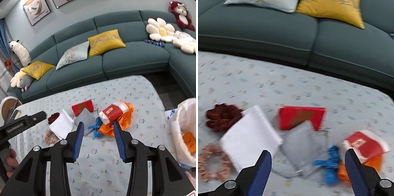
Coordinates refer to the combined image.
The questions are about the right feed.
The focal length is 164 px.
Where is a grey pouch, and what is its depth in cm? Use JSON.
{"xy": [303, 149], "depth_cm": 31.7}
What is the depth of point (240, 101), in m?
0.35
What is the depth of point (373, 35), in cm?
89.5
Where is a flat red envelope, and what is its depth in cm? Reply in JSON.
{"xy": [301, 117], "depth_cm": 33.3}
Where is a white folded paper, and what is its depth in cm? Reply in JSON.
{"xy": [251, 140], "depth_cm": 28.6}
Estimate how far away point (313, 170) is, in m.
0.29
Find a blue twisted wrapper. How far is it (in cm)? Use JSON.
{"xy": [331, 167], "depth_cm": 29.3}
